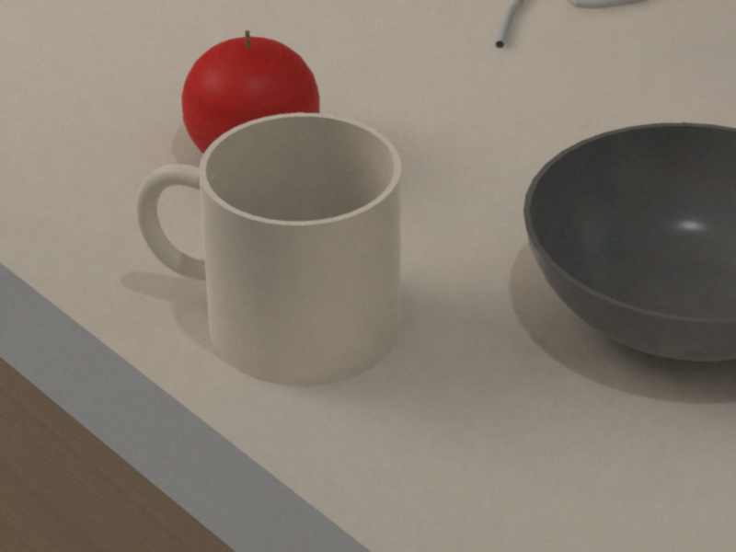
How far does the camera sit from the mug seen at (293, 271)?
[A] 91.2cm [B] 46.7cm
A
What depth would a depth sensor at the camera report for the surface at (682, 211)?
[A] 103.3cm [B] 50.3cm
A
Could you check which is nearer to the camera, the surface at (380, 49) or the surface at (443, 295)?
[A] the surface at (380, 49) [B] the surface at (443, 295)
B
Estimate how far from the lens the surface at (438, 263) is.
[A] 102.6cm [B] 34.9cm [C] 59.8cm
A
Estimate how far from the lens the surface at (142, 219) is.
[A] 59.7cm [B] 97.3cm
B
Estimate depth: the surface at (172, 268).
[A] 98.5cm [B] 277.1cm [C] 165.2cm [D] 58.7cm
A
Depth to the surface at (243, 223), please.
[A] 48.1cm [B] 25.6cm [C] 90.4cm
C
